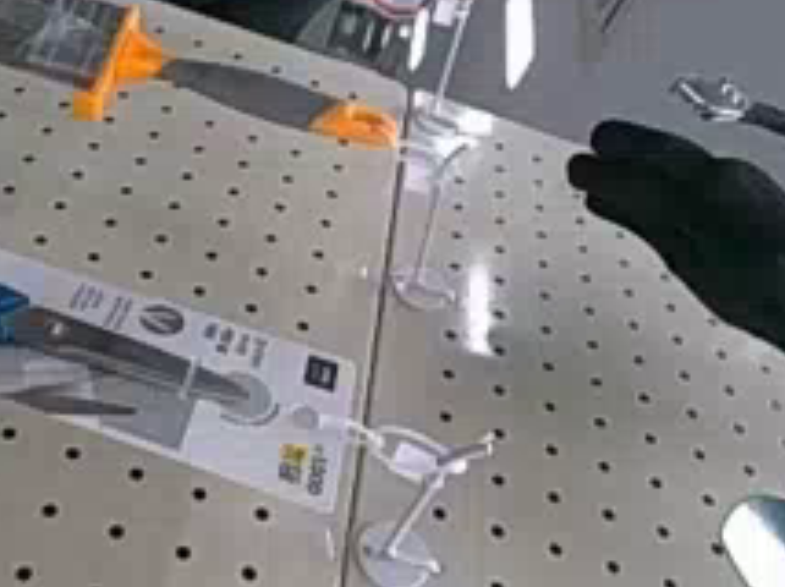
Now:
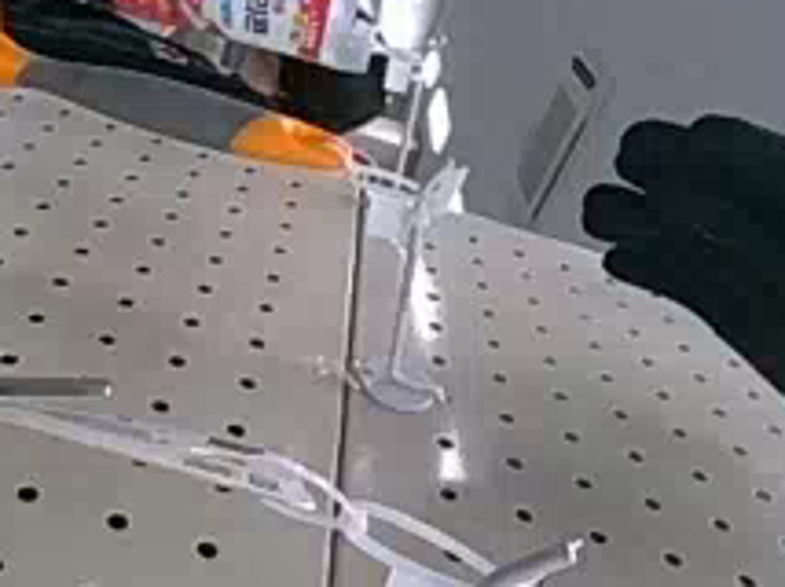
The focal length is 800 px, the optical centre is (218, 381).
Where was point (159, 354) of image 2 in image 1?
[248, 266]
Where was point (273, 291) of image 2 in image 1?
[331, 207]
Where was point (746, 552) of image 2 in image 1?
[657, 417]
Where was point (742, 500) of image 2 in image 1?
[666, 379]
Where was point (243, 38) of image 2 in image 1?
out of view
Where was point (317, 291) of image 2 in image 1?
[365, 206]
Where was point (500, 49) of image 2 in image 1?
out of view
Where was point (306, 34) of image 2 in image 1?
out of view
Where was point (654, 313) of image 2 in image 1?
hidden
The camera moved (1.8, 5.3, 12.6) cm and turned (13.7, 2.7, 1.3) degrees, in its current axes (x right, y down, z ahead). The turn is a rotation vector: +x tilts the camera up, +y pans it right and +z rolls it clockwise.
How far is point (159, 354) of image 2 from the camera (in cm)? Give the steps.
Match in image 1: (248, 266)
Lens distortion: small
Without the rotation = (248, 266) rotated by (-13.7, -2.7, -1.3) degrees = (210, 458)
Disparity in y = 458 - 354 = 104 px
Pixels from centre = 458 - 381 = 77 px
Depth = (focal length * move down - pixels from centre * move ahead) / disparity = (800 * 5.3 - 77 * 12.6) / 104 = (4240 - 970.2) / 104 = 3269.8 / 104 = 31.4 cm
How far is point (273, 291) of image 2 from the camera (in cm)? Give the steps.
Match in image 1: (331, 207)
Lens distortion: small
Without the rotation = (331, 207) rotated by (-13.7, -2.7, -1.3) degrees = (289, 399)
Disparity in y = 399 - 291 = 108 px
Pixels from centre = 399 - 381 = 18 px
Depth = (focal length * move down - pixels from centre * move ahead) / disparity = (800 * 5.3 - 18 * 12.6) / 108 = (4240 - 226.8) / 108 = 4013.2 / 108 = 37.2 cm
